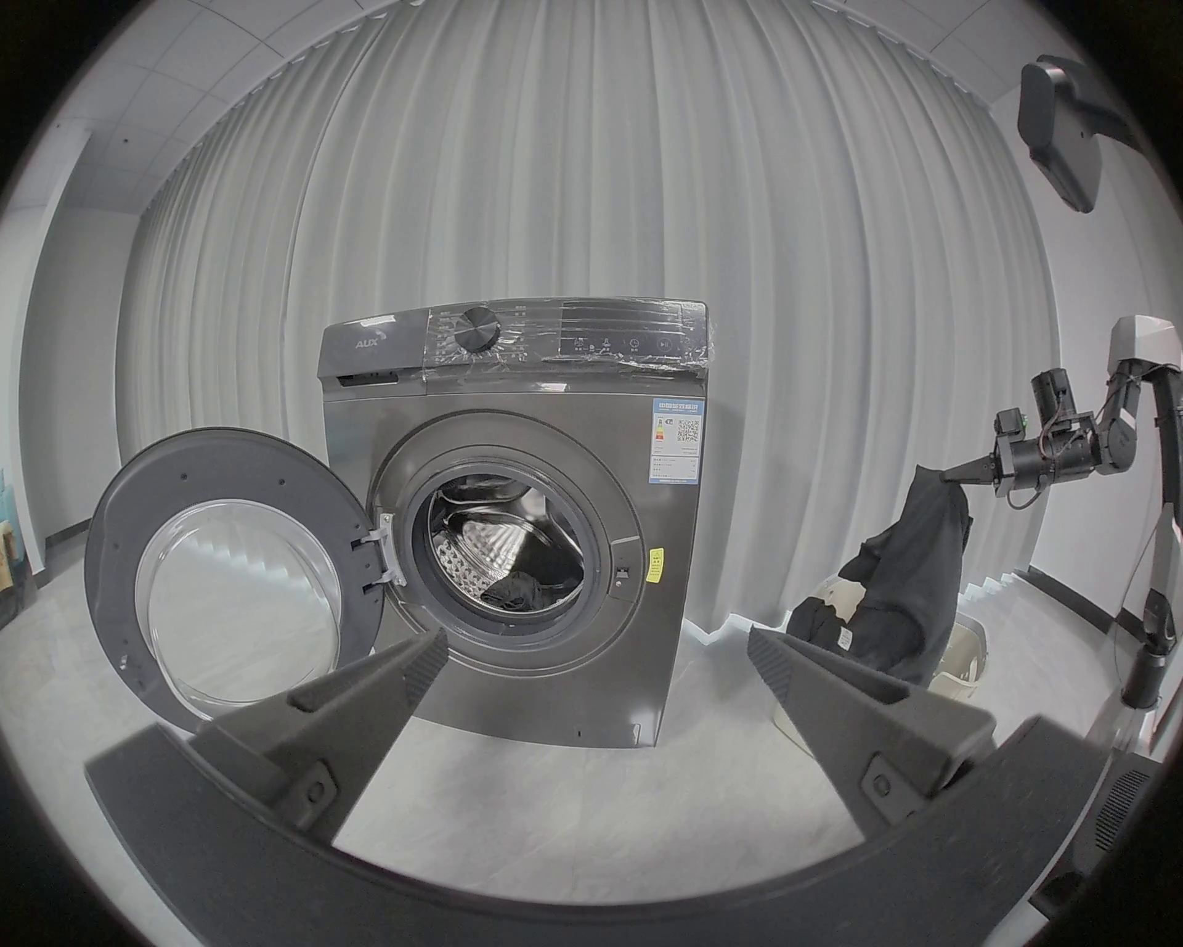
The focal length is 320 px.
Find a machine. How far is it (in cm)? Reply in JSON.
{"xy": [511, 498], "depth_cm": 75.9}
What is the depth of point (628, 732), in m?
0.536
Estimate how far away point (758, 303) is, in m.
0.703
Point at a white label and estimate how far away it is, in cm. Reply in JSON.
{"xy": [675, 439], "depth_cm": 40.3}
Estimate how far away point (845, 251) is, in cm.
63.7
